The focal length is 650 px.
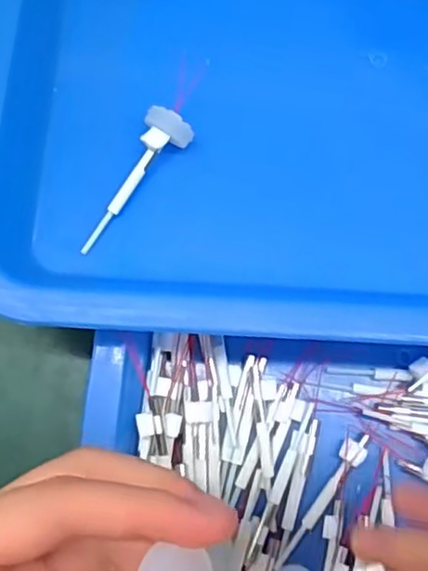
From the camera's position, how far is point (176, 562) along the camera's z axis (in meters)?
0.167

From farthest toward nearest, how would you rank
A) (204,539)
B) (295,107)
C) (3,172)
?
(295,107) > (3,172) > (204,539)

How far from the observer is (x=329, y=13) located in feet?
1.015

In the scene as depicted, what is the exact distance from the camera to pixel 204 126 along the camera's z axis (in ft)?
0.975

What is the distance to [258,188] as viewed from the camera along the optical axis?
301 mm

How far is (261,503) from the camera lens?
0.888 ft

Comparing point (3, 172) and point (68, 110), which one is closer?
point (3, 172)

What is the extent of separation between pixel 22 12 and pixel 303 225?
0.152m

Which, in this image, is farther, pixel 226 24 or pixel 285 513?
pixel 226 24

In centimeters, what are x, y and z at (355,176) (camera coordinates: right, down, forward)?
(6.8, -5.2, 30.9)

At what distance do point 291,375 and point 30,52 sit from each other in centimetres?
17.5

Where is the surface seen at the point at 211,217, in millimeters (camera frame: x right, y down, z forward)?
(-1, -31, 296)

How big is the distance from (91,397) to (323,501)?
0.341 feet

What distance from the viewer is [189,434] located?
27.6 cm

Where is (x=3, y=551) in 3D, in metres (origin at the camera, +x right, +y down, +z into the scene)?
(-0.051, 0.065, 0.168)

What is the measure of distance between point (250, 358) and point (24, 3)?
176 millimetres

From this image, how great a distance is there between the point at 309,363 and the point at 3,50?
180 mm

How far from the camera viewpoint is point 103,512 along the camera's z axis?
16.8 centimetres

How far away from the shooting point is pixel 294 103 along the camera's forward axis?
1.015ft

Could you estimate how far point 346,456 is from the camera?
274 millimetres

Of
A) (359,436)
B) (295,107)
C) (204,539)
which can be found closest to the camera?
(204,539)

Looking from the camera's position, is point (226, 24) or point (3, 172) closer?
point (3, 172)

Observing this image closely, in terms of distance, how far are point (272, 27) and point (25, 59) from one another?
11.9cm
